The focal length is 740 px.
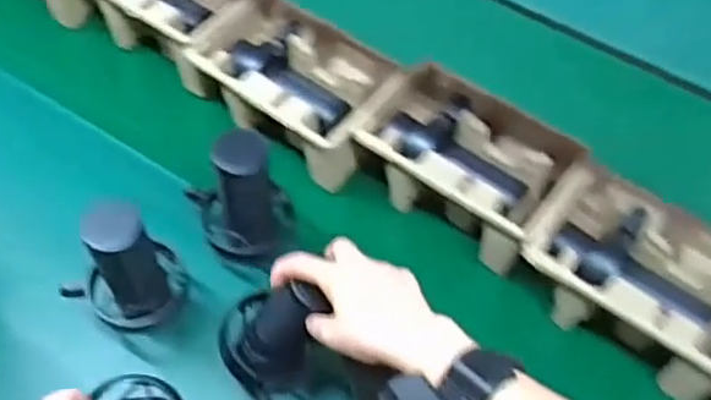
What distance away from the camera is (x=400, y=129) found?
837mm

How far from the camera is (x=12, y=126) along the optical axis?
0.96 m

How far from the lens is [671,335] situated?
0.68 meters

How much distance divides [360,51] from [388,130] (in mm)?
116

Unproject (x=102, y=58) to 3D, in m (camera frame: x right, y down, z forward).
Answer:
(-0.356, -0.196, 1.046)

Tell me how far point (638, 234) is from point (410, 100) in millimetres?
288

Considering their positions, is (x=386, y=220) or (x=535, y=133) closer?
(x=535, y=133)

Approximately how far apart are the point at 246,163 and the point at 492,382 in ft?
1.08

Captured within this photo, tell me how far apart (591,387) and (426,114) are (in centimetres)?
35.0

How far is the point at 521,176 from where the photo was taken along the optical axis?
82.3 cm

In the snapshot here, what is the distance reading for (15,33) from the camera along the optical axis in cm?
104.7

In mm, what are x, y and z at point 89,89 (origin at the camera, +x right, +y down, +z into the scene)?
(-361, -147, 1010)

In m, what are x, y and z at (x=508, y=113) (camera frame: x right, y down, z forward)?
(0.167, -0.092, 0.816)

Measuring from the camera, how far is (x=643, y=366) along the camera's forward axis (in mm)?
752

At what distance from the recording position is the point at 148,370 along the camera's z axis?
0.75 m

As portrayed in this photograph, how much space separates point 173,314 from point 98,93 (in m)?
0.40

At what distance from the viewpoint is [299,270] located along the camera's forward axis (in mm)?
584

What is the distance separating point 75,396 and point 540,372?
0.52 metres

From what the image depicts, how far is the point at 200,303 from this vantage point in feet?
2.49
